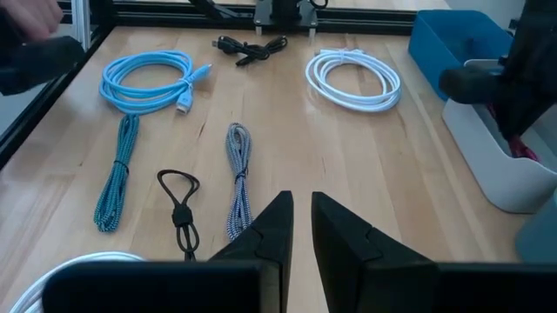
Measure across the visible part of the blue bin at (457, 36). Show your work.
True size: about 15.2 cm
Opposite edges: (418, 66), (485, 16)
Size in the image = sqrt((485 - 418)^2 + (66 - 16)^2) = 84 px
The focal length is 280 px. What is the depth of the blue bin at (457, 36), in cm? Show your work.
Distance from the camera = focal length * true size / size in the image = 280 * 15.2 / 84 = 50.7 cm
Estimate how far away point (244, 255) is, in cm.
6.0
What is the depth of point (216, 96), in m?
0.440
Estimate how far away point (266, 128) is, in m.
0.398
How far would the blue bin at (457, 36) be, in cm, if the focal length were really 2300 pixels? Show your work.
Distance from the camera = focal length * true size / size in the image = 2300 * 15.2 / 84 = 416.2 cm
